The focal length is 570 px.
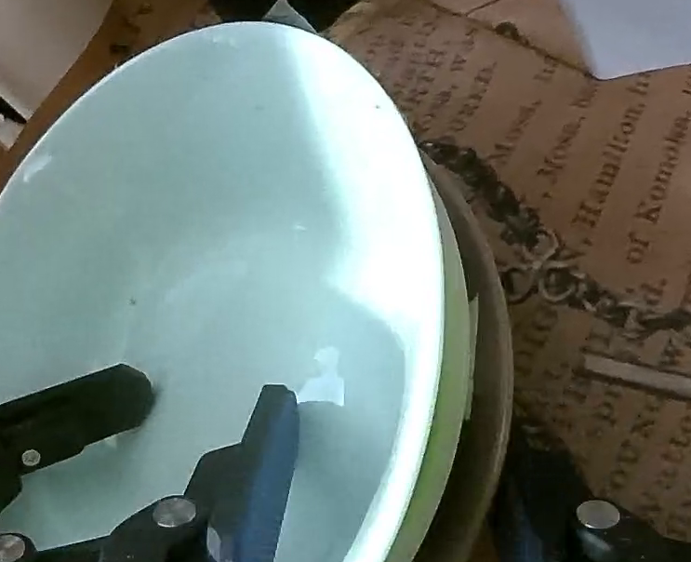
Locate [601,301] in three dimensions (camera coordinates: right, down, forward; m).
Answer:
(0.067, 0.006, 0.141)

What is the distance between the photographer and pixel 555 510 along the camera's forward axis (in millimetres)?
77

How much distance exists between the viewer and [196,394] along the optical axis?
0.145 metres

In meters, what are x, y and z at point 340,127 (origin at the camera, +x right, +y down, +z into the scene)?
(-0.001, -0.029, 0.108)

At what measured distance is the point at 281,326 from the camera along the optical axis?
0.137 meters

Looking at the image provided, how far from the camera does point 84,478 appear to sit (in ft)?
0.478

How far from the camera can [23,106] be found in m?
0.243

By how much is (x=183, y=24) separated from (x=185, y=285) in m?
0.174

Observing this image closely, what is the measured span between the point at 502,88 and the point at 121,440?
6.42 inches

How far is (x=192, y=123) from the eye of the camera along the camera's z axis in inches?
5.26

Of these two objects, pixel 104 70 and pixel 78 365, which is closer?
pixel 78 365

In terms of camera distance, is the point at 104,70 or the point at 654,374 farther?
the point at 104,70

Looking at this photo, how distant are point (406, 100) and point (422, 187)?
124mm

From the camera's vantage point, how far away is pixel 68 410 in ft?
0.425

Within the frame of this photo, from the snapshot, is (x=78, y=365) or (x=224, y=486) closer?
(x=224, y=486)

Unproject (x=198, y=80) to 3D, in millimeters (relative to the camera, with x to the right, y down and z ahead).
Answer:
(-35, -46, 125)

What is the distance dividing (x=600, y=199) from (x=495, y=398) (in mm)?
89

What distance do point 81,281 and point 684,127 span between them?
19.0 cm

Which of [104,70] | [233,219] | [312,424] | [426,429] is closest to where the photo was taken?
[426,429]

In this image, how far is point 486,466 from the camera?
0.087 metres

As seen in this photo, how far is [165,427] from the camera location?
5.77 inches

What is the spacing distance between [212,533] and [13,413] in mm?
77

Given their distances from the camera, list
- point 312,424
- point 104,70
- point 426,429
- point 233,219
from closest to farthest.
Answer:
point 426,429
point 312,424
point 233,219
point 104,70
